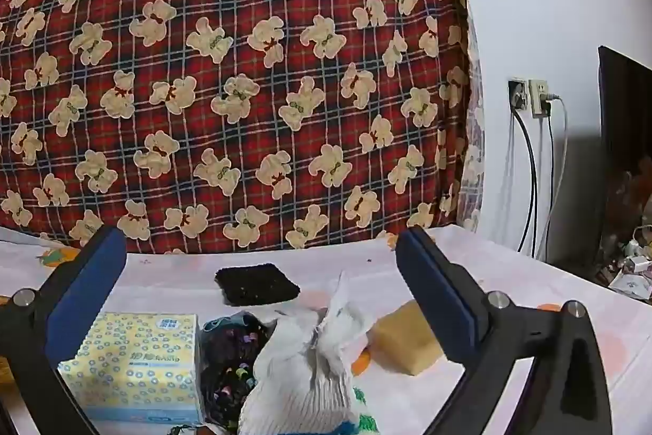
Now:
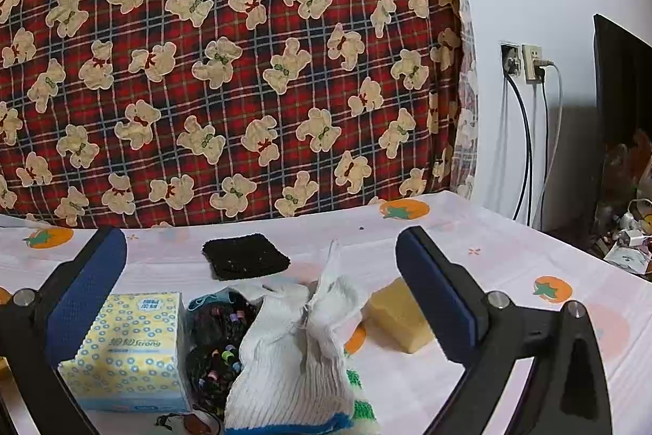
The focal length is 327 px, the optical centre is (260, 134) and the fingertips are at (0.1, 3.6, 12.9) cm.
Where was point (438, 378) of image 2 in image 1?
[437, 396]
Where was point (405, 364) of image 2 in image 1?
[407, 385]
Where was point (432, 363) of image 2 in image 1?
[433, 384]
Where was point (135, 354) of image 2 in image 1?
[155, 367]
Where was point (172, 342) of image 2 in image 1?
[190, 358]
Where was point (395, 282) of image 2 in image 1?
[400, 309]
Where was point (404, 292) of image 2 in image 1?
[408, 317]
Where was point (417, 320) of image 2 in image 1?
[419, 343]
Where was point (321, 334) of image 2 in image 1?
[330, 352]
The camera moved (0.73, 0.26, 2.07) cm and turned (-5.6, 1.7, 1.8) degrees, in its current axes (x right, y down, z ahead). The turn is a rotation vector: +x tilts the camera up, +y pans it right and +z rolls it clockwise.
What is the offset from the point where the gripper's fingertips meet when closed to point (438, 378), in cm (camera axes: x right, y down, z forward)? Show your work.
In image 1: (437, 396)
Lens distortion: too large to triangulate
Estimated depth ≈ 15.9 cm
Right of the camera ≈ 12.8 cm
Down from the camera ≈ 17.6 cm
From the fingertips = (right, down, depth) − fingertips = (12.8, 17.6, 15.9) − (0.1, 3.6, 12.9) = (12.7, 14.0, 3.0) cm
Would closing now pinch that exact spot? no
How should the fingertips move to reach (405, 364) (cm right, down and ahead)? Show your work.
In image 1: (407, 385)
Lens distortion: too large to triangulate
Estimated depth ≈ 18.4 cm
Right of the camera ≈ 11.0 cm
Down from the camera ≈ 17.5 cm
From the fingertips = (right, down, depth) − fingertips = (11.0, 17.5, 18.4) − (0.1, 3.6, 12.9) = (10.9, 13.9, 5.5) cm
Would closing now pinch that exact spot? no
